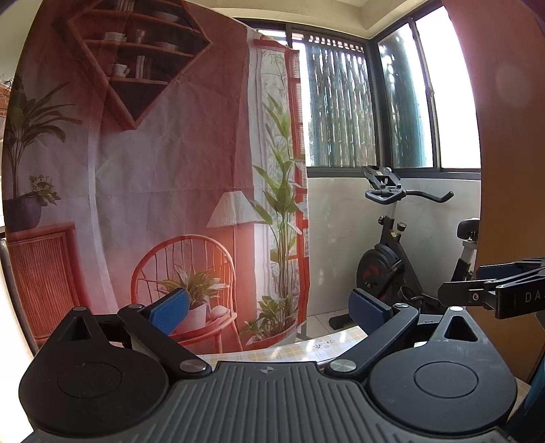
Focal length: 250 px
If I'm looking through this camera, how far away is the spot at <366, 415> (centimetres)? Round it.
roughly 4 cm
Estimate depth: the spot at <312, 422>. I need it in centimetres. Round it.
roughly 4 cm
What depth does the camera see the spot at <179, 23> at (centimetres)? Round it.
roughly 63 cm
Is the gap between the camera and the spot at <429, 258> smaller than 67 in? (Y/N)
Y
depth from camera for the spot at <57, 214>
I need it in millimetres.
roughly 473 mm
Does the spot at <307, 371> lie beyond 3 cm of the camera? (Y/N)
Y
